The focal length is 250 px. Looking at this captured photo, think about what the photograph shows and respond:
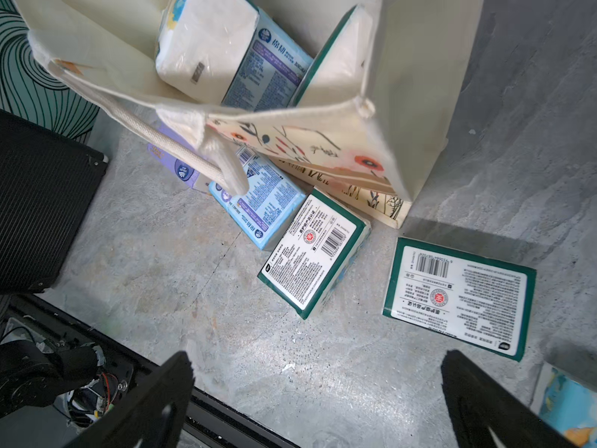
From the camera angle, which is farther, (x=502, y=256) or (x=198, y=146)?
(x=502, y=256)

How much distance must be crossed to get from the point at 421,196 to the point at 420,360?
0.206 metres

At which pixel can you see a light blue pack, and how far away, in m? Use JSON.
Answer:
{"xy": [261, 197], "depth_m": 0.369}

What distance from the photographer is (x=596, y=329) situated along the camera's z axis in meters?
0.268

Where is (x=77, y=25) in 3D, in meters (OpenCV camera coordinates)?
(-0.191, -0.160, 0.226)

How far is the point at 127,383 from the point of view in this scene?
17.66 inches

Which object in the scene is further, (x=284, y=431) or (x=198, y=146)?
(x=284, y=431)

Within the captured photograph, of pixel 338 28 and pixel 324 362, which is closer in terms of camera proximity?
pixel 338 28

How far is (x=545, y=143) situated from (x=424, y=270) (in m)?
0.233

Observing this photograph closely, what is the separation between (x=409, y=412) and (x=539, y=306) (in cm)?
20.0

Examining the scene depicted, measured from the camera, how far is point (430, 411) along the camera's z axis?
12.11 inches

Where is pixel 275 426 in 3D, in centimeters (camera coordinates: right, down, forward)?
(-3.3, 27.2, 36.7)

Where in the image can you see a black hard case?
(11, 201)

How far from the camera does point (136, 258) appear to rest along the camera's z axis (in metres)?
0.504

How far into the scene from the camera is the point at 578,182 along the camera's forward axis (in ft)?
0.965

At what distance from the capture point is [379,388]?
1.085 feet

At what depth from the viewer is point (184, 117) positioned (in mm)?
162

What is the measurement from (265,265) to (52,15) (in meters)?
0.296

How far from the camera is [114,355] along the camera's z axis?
1.537 feet
